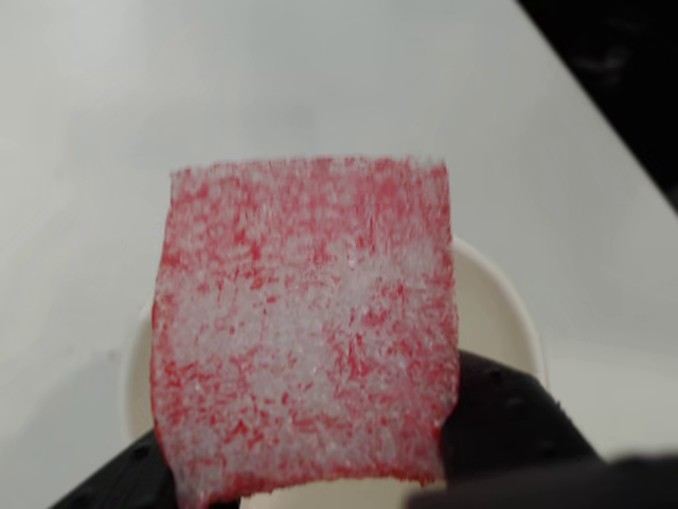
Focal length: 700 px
Question: I'm wondering how far the cube located at column 307, row 330 is from the spot at pixel column 235, row 150.
A. 19.1 centimeters B. 26.9 centimeters
Answer: A.

Question: what is distance between the spot at pixel column 241, row 365 and the spot at pixel column 373, row 426
A. 3.3 centimeters B. 5.6 centimeters C. 1.9 centimeters
Answer: C.

Question: does the cube located at column 307, row 330 sit further than 7 centimeters away from the lens
A. No B. Yes
Answer: B.

Question: Which has the larger depth value, the spot at pixel column 217, row 444 or the spot at pixel column 235, row 150?
A. the spot at pixel column 217, row 444 B. the spot at pixel column 235, row 150
Answer: B.

Question: From where this photo was taken, how far away is the spot at pixel column 267, row 354?
A. 2.5 centimeters B. 4.7 centimeters C. 17.3 centimeters D. 9.0 centimeters
Answer: D.

Question: Could you work out the distance between the spot at pixel column 267, row 354 and the spot at pixel column 217, row 444? Give it in cm.
Answer: 1.3 centimeters.

